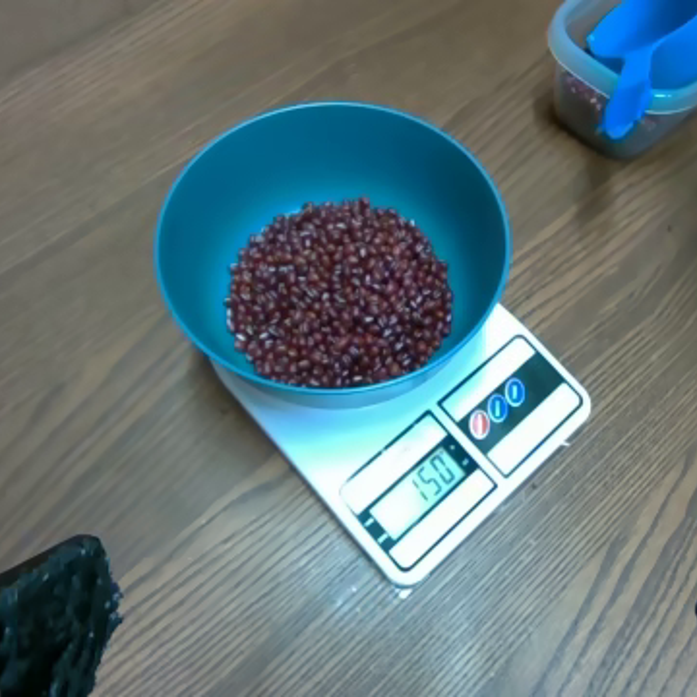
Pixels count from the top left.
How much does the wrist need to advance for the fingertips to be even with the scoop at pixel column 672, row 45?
Roughly 368mm

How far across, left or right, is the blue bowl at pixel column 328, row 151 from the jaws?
Left: 53mm

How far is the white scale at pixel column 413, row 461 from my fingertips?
Roughly 242mm

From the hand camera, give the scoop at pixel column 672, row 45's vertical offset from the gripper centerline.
Up: 72mm

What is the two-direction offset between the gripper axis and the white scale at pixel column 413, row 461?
Left: 5mm; down: 129mm

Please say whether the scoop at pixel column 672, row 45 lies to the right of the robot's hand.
Yep

